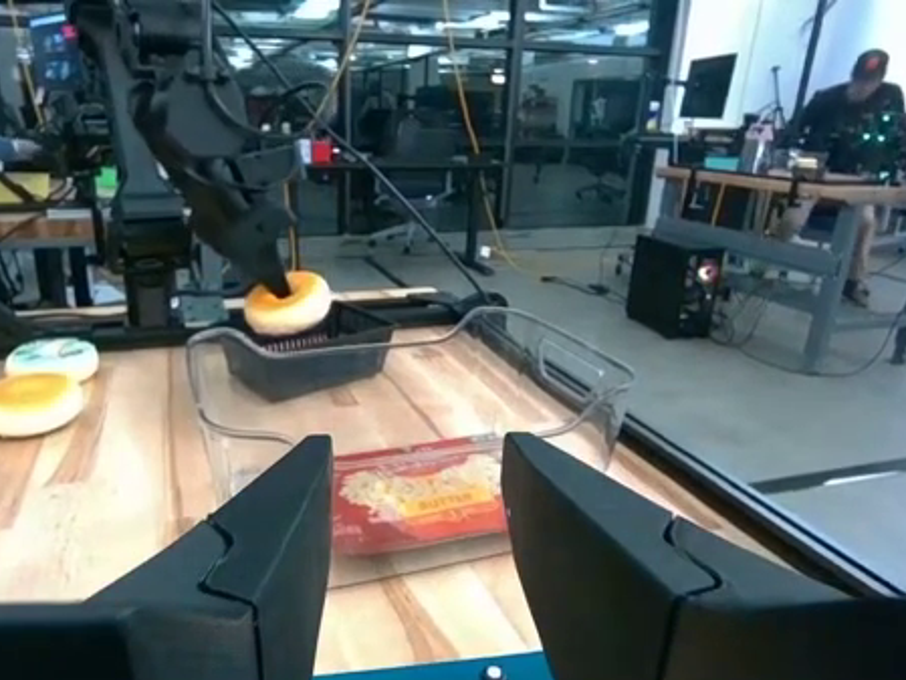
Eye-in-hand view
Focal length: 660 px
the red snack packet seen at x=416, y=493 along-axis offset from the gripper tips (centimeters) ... 26.0
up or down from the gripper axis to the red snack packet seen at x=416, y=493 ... down
